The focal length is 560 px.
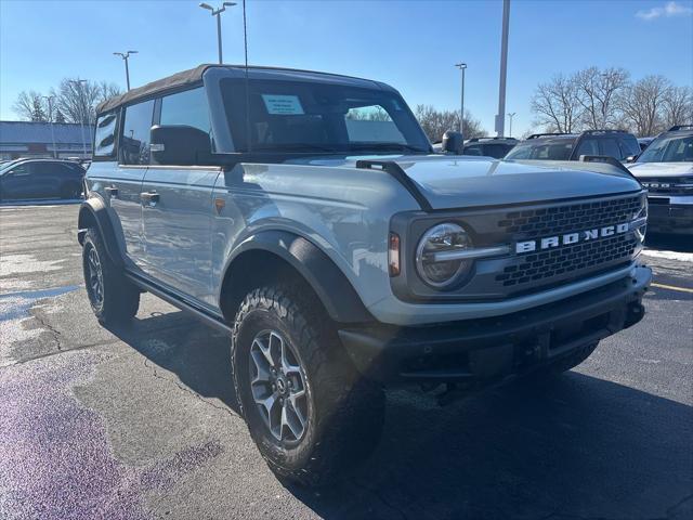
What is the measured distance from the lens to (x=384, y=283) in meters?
2.24

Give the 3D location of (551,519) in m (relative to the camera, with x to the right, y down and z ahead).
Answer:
(0.90, 1.14, 2.48)

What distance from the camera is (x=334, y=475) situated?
2.61m

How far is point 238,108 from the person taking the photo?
352 centimetres

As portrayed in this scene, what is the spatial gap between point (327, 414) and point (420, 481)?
71 cm

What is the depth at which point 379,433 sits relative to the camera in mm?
2619

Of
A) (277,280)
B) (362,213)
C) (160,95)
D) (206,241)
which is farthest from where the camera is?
(160,95)

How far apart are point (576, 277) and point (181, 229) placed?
245 cm

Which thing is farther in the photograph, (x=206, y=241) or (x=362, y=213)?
(x=206, y=241)

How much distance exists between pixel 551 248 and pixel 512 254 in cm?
27

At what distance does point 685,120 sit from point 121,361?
67.7 meters

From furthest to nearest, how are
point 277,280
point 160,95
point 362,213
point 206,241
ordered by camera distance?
point 160,95, point 206,241, point 277,280, point 362,213

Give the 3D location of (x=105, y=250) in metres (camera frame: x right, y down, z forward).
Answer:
(-2.17, -0.08, 5.07)

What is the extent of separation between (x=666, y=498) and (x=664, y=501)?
25mm

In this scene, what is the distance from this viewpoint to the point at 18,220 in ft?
50.5

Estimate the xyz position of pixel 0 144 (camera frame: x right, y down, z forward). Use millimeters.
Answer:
(-37546, -12515, 61188)

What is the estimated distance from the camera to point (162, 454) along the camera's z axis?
3.12 meters

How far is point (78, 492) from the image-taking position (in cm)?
279

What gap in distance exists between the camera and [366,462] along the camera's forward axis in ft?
9.73

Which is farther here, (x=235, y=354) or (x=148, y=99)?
(x=148, y=99)

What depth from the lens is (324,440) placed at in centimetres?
251

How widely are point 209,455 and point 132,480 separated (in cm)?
41
